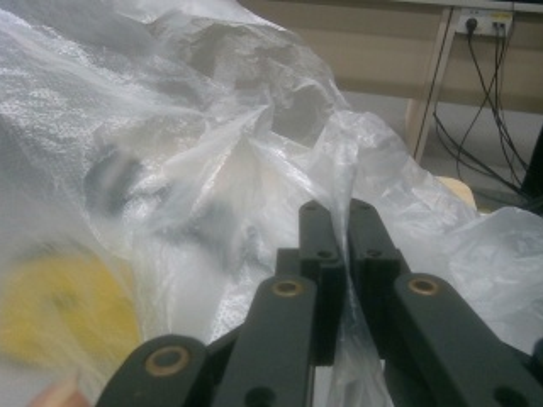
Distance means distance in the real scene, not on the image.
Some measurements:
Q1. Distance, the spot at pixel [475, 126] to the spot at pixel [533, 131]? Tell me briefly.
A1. Roughly 0.24 metres in a straight line.

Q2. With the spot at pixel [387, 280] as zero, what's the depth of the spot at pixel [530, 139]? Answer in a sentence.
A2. That's about 1.31 metres.

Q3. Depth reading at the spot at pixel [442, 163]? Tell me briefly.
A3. 1.69 metres.

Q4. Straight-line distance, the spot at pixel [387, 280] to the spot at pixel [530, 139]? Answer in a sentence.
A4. I'd say 1.68 metres.

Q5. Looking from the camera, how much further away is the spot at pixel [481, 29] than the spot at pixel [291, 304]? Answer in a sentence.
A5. The spot at pixel [481, 29] is farther by 1.19 metres.

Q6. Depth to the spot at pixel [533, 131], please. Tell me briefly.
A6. Estimated at 1.37 metres.

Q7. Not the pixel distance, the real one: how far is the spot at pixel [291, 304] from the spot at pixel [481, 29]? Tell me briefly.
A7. Looks like 1.54 metres.

